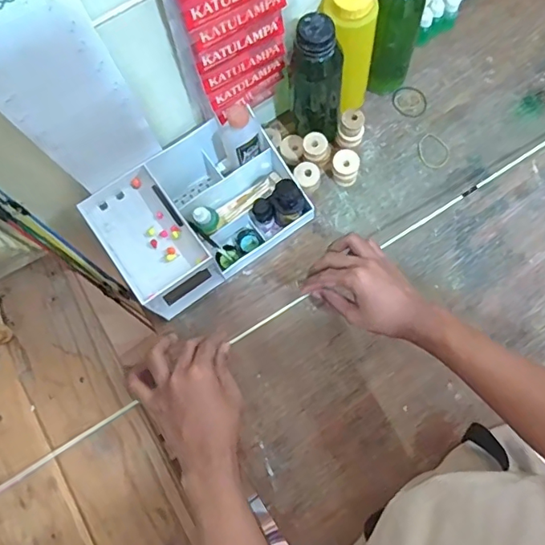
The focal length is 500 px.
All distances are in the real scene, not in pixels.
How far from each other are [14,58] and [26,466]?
0.38m

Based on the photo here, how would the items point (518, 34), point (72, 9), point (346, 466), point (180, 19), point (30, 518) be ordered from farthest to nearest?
1. point (518, 34)
2. point (346, 466)
3. point (30, 518)
4. point (180, 19)
5. point (72, 9)

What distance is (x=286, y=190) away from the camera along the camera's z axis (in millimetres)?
603

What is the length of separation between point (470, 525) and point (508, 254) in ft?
1.27

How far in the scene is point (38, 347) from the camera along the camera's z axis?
1.832 feet

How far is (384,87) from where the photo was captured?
68.0 centimetres

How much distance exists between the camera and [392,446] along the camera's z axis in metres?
0.58

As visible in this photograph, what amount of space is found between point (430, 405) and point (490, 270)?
0.612 ft

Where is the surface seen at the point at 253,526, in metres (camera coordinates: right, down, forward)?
(-0.016, 0.212, 0.425)

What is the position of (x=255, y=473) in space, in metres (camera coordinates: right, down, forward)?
(-0.019, 0.229, 0.581)

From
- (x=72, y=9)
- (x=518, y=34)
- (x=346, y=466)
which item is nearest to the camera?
(x=72, y=9)

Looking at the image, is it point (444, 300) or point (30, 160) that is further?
point (444, 300)

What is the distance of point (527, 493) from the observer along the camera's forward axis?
1.156 ft

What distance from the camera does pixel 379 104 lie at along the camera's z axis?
27.29 inches

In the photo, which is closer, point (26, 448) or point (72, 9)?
point (72, 9)

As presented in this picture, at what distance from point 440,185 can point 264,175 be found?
23.3cm

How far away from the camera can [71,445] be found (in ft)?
1.72

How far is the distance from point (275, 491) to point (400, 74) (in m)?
0.55

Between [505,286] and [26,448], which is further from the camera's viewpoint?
[505,286]

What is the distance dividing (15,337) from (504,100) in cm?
68.8

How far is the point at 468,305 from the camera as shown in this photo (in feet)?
2.02

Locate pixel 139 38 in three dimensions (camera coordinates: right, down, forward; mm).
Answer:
(-122, -215, 469)

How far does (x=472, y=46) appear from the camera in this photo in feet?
2.33
